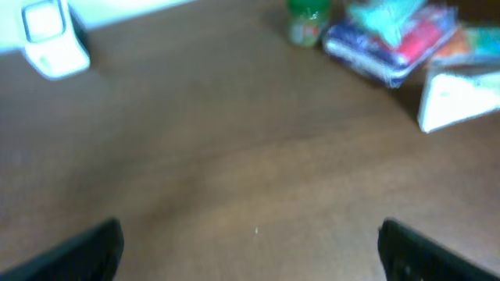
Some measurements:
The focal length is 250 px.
Side offset from my fingertips to the jar in millimetres?
right 94
Along the gripper's forward direction, how far do the fingertips have left to the jar in millimetres? Number only.
368
Is moving up or moving down in the wrist cam view what aims the gripper at the jar?
up
